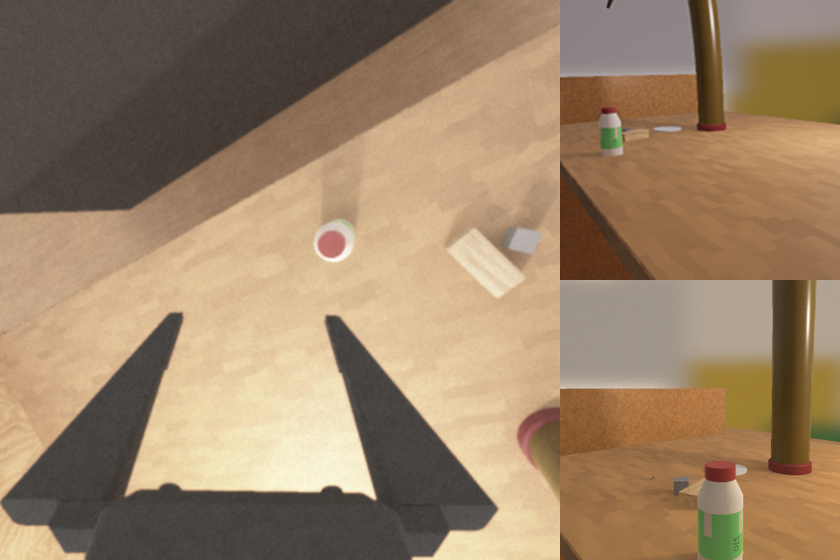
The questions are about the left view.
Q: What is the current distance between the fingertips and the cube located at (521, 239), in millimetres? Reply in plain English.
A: The gap from the gripper tips to the cube located at (521, 239) is around 359 millimetres.
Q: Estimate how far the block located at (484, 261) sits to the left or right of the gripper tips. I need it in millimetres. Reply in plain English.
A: The sideways correction needed to align the end effector with the block located at (484, 261) is 264 millimetres right.
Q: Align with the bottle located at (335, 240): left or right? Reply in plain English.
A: The bottle located at (335, 240) is positioned to the gripper's right.
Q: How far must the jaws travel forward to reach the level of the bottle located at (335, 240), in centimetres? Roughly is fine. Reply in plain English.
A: For the fingertips to be even with the bottle located at (335, 240), the arm must advance 19 centimetres.
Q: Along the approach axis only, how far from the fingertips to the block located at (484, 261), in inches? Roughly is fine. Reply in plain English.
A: Projected onto the approach axis, the distance from the fingertips to the block located at (484, 261) comes to 8 inches.
